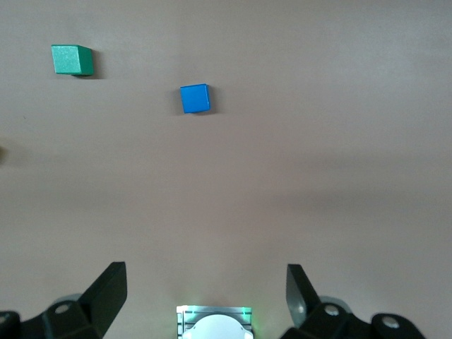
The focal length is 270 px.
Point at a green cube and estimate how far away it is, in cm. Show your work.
Location: (71, 59)
Edge pixels: (72, 44), (72, 75)
Size in the image = 75 - 44 = 31 px
Physical size ≈ 5.2 cm
Distance from the camera = focal length · physical size / size in the image = 270 · 5.2 / 31 = 45.3 cm
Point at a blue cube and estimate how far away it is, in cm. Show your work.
Location: (195, 98)
Edge pixels: (181, 100), (209, 97)
Size in the image = √((209 - 181)² + (100 - 97)²) = 28 px
Physical size ≈ 5.4 cm
Distance from the camera = focal length · physical size / size in the image = 270 · 5.4 / 28 = 52.1 cm
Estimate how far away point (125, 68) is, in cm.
54.4
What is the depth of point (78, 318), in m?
0.102
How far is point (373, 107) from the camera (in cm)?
56.8
